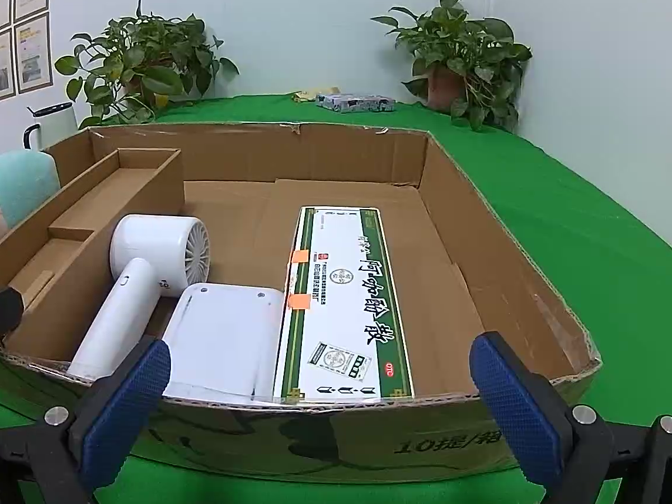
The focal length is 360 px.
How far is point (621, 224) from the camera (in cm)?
41.3
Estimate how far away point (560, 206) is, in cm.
44.9
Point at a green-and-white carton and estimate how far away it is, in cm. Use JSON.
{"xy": [348, 295], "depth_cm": 19.9}
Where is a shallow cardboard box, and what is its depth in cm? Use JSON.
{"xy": [453, 201], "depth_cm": 31.0}
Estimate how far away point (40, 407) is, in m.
0.121
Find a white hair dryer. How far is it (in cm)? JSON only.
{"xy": [142, 277], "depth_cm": 20.5}
